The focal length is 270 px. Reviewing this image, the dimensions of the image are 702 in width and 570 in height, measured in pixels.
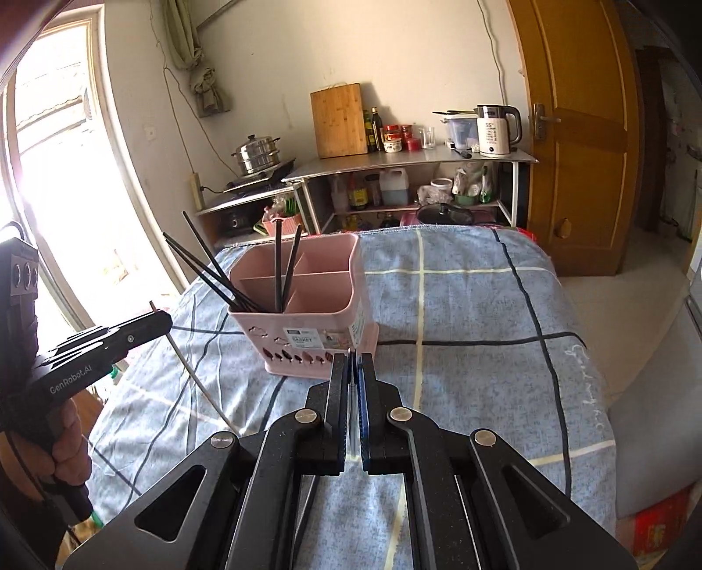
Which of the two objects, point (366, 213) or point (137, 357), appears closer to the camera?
point (137, 357)

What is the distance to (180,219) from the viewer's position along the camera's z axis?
1.320 metres

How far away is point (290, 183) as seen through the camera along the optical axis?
1.237m

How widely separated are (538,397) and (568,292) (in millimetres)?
1428

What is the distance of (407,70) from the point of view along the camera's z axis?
3.588ft

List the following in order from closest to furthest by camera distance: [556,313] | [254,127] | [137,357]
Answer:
[556,313] < [137,357] < [254,127]

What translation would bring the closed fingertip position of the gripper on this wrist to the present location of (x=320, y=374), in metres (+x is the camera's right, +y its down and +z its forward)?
(-0.037, 0.062, 0.191)

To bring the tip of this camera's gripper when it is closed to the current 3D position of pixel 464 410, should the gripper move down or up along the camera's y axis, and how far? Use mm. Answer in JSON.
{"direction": "down", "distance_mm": 83}

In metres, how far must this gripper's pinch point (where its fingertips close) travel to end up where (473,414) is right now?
0.186

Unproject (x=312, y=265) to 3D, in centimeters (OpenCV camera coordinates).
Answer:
(-4.5, -3.6, 32.6)

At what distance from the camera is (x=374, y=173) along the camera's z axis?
1448 millimetres

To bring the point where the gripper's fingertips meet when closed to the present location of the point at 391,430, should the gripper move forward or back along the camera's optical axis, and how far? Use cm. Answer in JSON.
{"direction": "back", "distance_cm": 5.6}

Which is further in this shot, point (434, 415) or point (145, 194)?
point (145, 194)

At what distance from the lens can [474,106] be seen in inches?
44.39

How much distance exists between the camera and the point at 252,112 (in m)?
1.406

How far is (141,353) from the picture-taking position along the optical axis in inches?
17.01

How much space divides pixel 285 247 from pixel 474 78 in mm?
1544

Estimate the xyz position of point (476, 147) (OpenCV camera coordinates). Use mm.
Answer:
(591, -687, 1023)

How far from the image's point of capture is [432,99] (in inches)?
46.28

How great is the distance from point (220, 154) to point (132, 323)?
1.847 metres

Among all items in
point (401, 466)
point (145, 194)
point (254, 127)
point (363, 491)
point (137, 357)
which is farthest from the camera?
point (254, 127)

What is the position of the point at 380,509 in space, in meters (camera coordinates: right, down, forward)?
(0.028, 0.193, 0.185)

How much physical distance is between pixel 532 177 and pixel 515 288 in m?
1.069

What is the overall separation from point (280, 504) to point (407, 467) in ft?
0.124

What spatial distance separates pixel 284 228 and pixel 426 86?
1.157 m

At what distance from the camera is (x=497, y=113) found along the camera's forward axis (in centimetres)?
81.1

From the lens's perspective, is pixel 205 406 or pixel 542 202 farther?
pixel 542 202
